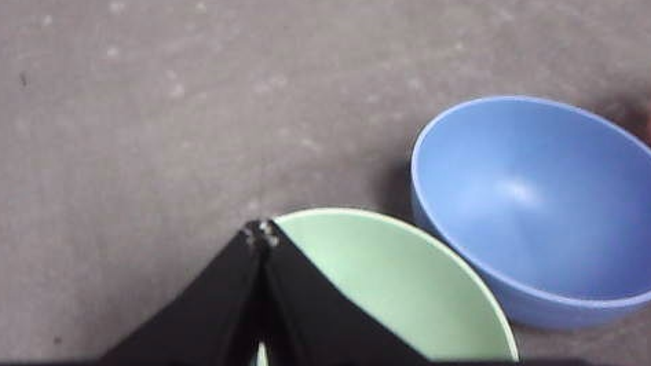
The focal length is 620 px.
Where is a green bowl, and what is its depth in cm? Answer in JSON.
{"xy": [398, 273], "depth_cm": 33.6}
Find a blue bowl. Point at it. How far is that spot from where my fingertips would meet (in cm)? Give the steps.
Where the fingertips would meet: at (260, 241), depth ~ 13.3 cm
Blue bowl: at (555, 202), depth ~ 41.4 cm
Ahead = object depth - fingertip depth = 41.4 - 13.3 = 28.1 cm
Right of the fingertips ~ 19.4 cm
Down from the fingertips ~ 3.1 cm
Distance = sqrt(ahead**2 + right**2 + down**2) = sqrt(28.1**2 + 19.4**2 + 3.1**2) = 34.3 cm
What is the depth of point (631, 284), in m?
0.342
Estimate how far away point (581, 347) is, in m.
0.355
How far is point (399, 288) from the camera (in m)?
0.337
